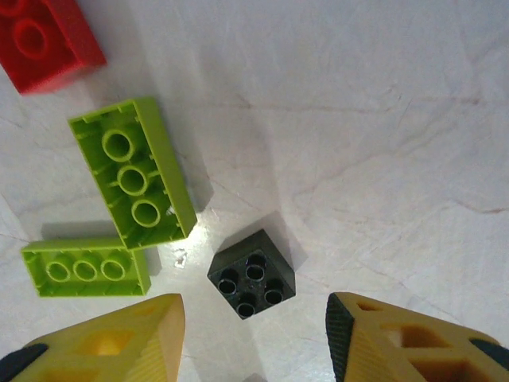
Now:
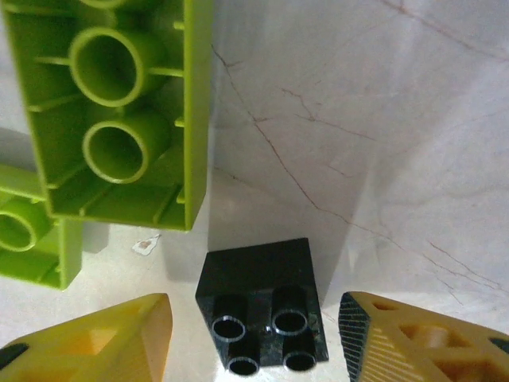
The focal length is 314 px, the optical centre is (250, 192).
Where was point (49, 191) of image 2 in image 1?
[124, 239]
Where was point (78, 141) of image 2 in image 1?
[130, 214]
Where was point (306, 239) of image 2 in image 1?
[262, 229]
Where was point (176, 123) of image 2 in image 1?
[164, 192]
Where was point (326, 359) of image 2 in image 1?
[293, 294]
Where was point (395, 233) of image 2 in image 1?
[310, 210]
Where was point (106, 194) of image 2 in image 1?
[150, 235]
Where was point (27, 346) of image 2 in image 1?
on the gripper
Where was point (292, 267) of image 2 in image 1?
[253, 245]
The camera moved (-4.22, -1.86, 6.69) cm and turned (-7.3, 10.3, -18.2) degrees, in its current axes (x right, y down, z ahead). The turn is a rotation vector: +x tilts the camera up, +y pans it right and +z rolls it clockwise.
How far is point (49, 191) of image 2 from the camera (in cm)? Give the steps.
Match in image 1: (124, 239)
Lens distortion: small
Corrected for the turn = (124, 239) rotated by (7.3, -10.3, 18.2) degrees = (51, 147)
Shift in y = 147 - 191 = -44 px
Pixels from centre = 147 - 192 = -45 px
Depth = (focal length · move down - pixels from centre · move ahead) / shift = (314 · (-1.86) - (-45) · 6.69) / (-44) = (-584.04 - (-301.05)) / (-44) = -282.99 / (-44) = 6.4 cm
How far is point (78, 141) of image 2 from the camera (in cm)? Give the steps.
Match in image 1: (130, 214)
Lens distortion: small
Corrected for the turn = (130, 214) rotated by (7.3, -10.3, 18.2) degrees = (65, 123)
Shift in y = 123 - 141 = -18 px
Pixels from centre = 123 - 192 = -69 px
Depth = (focal length · move down - pixels from centre · move ahead) / shift = (314 · (-1.86) - (-69) · 6.69) / (-18) = (-584.04 - (-461.61)) / (-18) = -122.43 / (-18) = 6.8 cm
